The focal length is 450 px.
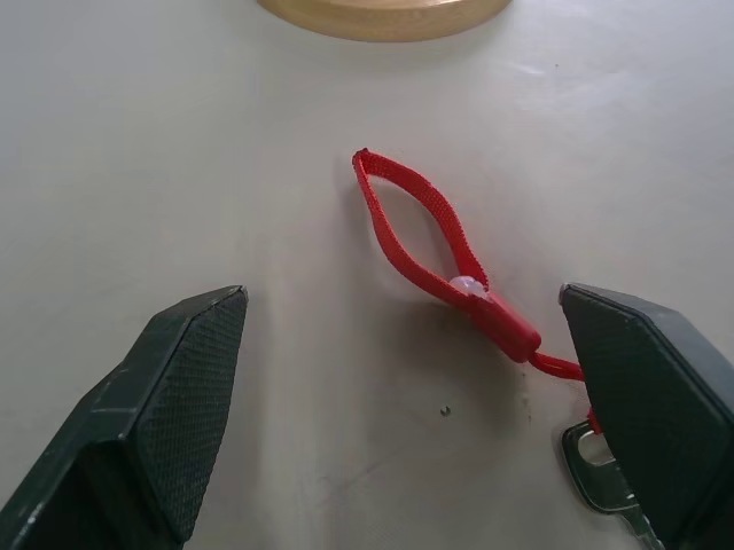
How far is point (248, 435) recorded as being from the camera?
3.84 inches

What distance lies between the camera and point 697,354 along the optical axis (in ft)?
0.21

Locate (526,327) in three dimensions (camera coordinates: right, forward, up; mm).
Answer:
(38, 107, -12)

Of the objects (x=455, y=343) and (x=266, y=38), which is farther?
(x=266, y=38)

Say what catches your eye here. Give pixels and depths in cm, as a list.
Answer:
- red keychain (442, 253): 12.3 cm

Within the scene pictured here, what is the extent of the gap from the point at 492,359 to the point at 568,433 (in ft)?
0.08

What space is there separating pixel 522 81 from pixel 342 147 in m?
0.08

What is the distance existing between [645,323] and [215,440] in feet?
0.25

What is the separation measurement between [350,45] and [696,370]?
16.4 centimetres

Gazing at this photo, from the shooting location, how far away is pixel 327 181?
0.445 ft

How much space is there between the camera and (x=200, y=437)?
0.07 metres

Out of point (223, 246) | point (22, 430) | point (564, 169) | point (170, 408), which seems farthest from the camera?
point (564, 169)

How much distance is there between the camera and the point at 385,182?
0.13 meters

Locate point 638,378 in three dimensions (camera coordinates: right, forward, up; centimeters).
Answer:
(4.4, 7.3, -1.7)

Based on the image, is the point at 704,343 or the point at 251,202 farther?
the point at 251,202

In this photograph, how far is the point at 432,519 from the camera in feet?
0.30

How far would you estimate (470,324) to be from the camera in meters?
0.11

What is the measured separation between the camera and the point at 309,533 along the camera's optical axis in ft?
0.29
